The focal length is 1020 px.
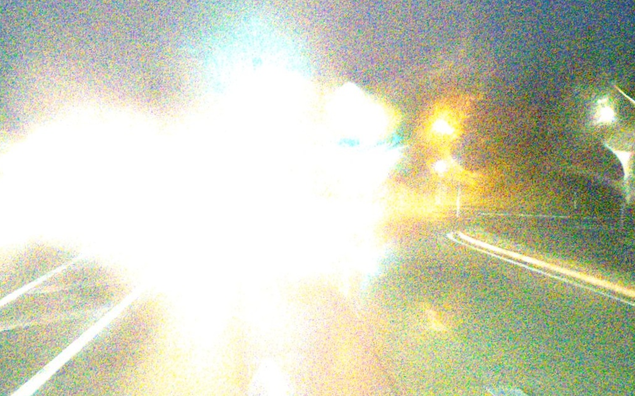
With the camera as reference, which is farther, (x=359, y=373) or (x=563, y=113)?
(x=563, y=113)

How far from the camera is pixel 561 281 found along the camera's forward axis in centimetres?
1603

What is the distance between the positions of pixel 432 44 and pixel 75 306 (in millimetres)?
33694

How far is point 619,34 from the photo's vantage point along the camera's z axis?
34263mm

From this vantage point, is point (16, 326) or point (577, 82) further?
point (577, 82)

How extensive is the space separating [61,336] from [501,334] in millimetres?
4257

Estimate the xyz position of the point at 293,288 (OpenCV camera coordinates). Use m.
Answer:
(-0.31, 1.09, 12.94)

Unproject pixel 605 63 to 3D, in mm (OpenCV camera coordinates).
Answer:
(9714, -4322, 34507)

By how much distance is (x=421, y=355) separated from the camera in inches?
354

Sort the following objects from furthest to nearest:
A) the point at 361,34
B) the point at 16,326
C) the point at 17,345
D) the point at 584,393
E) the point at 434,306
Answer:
the point at 361,34 → the point at 434,306 → the point at 16,326 → the point at 17,345 → the point at 584,393

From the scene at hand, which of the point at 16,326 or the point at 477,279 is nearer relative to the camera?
the point at 16,326

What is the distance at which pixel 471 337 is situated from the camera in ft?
32.4

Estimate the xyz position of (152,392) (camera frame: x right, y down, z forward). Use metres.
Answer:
(-1.18, 1.33, 7.33)

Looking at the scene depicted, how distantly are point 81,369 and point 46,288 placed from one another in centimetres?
590

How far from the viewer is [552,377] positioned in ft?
26.5

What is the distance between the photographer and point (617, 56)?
34.3 meters

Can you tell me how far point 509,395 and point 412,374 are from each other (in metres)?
0.89

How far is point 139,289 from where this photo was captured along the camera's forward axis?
44.9 ft

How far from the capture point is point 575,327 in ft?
35.8

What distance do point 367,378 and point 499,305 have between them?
478 cm

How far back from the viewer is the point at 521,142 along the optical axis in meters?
73.0

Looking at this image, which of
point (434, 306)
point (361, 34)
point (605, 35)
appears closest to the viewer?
point (434, 306)

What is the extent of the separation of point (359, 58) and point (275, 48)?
363cm
